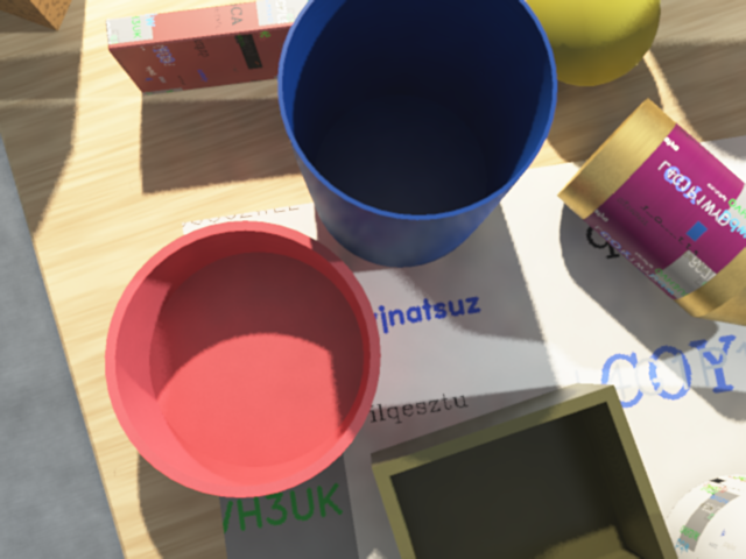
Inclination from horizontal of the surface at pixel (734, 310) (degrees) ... 63°
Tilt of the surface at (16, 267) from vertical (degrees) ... 90°
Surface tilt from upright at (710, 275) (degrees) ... 48°
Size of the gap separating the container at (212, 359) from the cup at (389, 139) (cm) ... 0.8 cm
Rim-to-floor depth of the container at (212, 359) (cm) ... 3.7 cm
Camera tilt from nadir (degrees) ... 7°
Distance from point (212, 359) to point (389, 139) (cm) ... 12.5 cm
